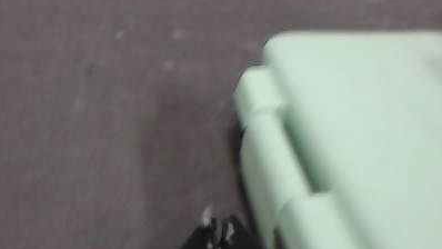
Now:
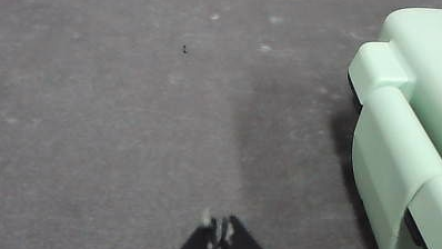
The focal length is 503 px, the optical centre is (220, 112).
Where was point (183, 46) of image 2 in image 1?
[88, 68]
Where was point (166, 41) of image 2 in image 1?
[70, 64]
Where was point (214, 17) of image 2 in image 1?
[118, 35]
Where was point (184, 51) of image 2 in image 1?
[89, 74]
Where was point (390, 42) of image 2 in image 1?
[268, 68]
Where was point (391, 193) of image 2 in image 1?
[266, 209]
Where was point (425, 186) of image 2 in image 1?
[288, 205]
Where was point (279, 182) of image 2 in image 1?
[180, 199]
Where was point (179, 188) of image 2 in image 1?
[86, 215]
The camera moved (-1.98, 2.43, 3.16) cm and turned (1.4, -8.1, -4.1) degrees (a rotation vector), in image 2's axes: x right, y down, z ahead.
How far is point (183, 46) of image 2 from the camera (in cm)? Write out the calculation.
Match in image 1: (88, 68)
Lens distortion: small
With the camera's turn undone = (88, 68) rotated by (-1.4, 8.1, 4.1) degrees = (165, 75)
Shift in y = 75 - 46 = 29 px
Pixels from centre = 75 - 112 = -37 px
Depth = (focal length * move down - pixels from centre * move ahead) / shift = (503 * 2.43 - (-37) * 3.16) / 29 = (1222.29 - (-116.92)) / 29 = 1339.21 / 29 = 46.2 cm
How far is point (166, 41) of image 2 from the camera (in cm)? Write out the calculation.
Match in image 1: (70, 64)
Lens distortion: small
With the camera's turn undone = (70, 64) rotated by (-1.4, 8.1, 4.1) degrees = (148, 70)
Shift in y = 70 - 41 = 29 px
Pixels from centre = 70 - 112 = -42 px
Depth = (focal length * move down - pixels from centre * move ahead) / shift = (503 * 2.43 - (-42) * 3.16) / 29 = (1222.29 - (-132.72)) / 29 = 1355.01 / 29 = 46.7 cm
